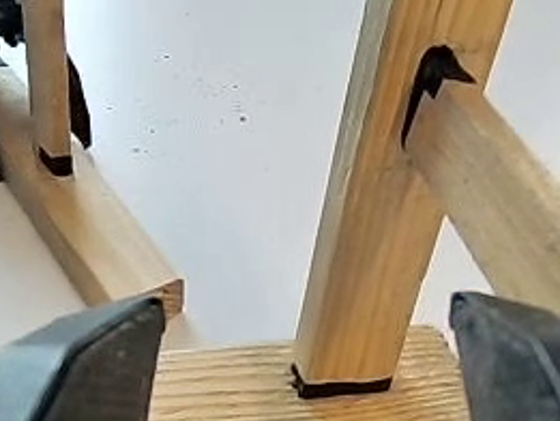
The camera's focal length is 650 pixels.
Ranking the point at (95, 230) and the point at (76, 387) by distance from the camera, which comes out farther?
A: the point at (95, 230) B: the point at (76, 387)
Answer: A
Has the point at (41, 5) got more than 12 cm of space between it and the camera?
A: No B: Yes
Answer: B
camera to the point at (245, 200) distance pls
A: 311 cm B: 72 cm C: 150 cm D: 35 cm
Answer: D
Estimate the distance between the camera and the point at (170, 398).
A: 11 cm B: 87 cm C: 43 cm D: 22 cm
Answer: D
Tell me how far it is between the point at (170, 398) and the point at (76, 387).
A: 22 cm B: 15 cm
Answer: B
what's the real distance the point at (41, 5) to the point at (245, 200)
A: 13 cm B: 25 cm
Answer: A
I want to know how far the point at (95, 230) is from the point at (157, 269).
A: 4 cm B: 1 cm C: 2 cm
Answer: A
